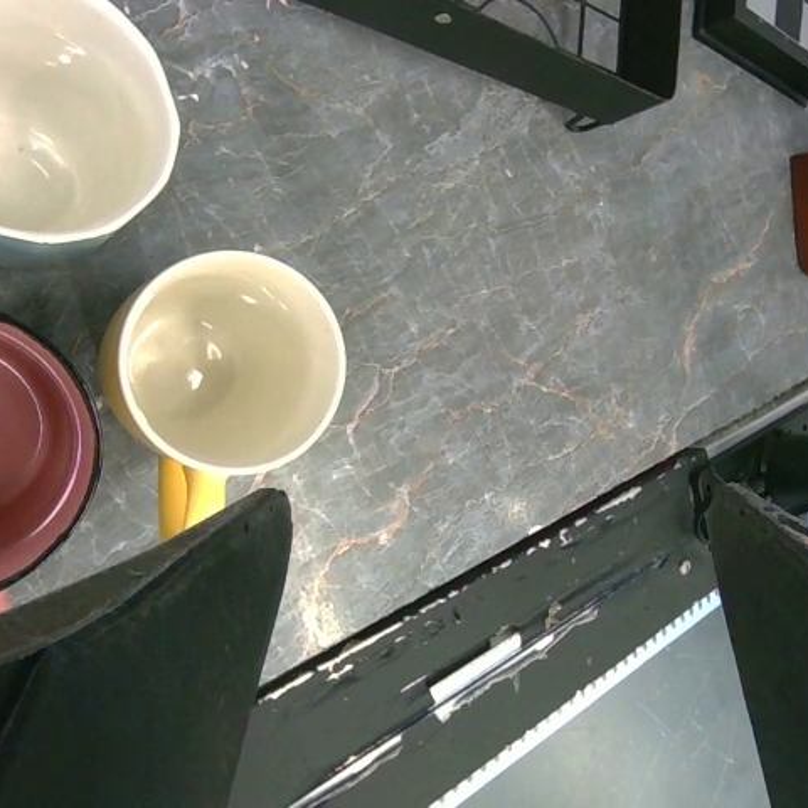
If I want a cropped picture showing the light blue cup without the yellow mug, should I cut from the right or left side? right
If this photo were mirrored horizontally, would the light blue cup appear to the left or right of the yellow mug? right
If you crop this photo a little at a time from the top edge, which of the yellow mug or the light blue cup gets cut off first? the light blue cup
